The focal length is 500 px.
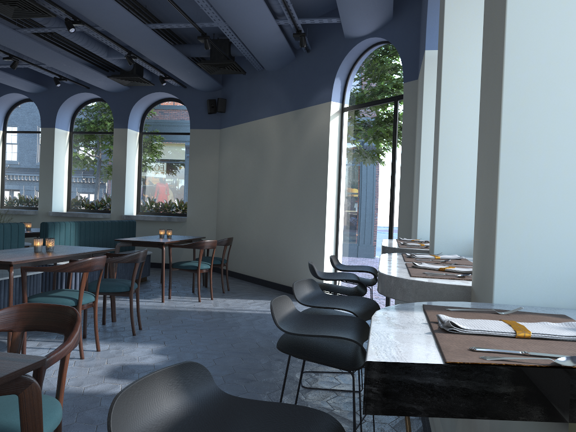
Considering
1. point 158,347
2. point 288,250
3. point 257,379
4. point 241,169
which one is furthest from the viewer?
point 241,169

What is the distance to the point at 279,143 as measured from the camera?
764 centimetres

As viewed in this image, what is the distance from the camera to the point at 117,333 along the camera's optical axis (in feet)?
15.3

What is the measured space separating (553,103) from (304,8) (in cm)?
591

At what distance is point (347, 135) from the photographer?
664cm

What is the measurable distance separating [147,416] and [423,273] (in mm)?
1141

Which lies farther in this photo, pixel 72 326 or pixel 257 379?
pixel 257 379

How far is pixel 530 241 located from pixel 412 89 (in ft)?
14.7

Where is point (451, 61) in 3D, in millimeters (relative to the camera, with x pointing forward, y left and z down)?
(2847, -936, -885)

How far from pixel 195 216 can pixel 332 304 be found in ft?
23.5

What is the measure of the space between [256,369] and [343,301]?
4.77 feet

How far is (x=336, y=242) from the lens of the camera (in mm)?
6745

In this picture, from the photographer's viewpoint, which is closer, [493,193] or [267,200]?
[493,193]

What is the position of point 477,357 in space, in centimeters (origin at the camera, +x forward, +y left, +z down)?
(77, -29, 22)

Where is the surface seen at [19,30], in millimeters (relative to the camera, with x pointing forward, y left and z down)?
(6708, 3612, -2492)

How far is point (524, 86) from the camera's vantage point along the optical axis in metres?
1.27

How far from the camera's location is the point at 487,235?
1.38 meters

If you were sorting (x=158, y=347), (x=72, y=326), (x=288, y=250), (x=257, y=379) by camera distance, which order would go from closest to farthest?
(x=72, y=326)
(x=257, y=379)
(x=158, y=347)
(x=288, y=250)

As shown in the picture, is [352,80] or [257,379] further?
[352,80]

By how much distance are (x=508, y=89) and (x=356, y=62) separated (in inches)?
216

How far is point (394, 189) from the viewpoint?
19.3 feet

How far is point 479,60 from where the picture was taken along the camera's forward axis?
2.82 meters

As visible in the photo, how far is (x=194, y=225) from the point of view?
9468mm
